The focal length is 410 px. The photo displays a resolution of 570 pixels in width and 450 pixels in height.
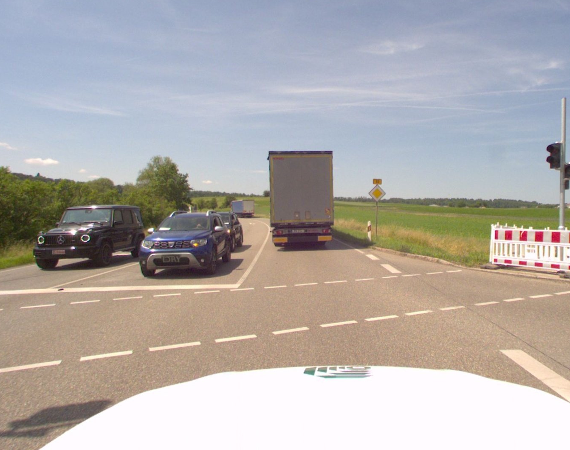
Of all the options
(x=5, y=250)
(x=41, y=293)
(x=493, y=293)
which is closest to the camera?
(x=493, y=293)

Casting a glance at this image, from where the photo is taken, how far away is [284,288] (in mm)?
8616

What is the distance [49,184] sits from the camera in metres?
36.4

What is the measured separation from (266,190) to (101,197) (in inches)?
1228

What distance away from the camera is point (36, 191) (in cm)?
2952

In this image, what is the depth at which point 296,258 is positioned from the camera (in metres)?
14.3

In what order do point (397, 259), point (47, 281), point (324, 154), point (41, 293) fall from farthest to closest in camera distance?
point (324, 154), point (397, 259), point (47, 281), point (41, 293)

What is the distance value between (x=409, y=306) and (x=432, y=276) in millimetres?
3167

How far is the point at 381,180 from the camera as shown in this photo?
18769 mm

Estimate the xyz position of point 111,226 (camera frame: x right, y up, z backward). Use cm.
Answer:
(-578, -2, -1491)

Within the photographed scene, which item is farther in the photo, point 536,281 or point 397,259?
point 397,259

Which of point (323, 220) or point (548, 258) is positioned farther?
point (323, 220)

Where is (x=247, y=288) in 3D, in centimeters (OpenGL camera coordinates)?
(-71, -129, -872)

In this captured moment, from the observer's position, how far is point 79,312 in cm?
704

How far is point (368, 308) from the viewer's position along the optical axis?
659 cm

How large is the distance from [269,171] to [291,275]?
6514 millimetres

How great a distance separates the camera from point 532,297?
697 centimetres

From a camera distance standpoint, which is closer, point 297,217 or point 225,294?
point 225,294

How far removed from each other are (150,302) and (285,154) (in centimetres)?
949

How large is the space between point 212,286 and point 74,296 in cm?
260

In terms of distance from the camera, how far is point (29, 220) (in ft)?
95.5

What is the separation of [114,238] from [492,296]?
1194 centimetres

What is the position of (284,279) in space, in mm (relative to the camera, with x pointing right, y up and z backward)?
(55, -1263, -9794)
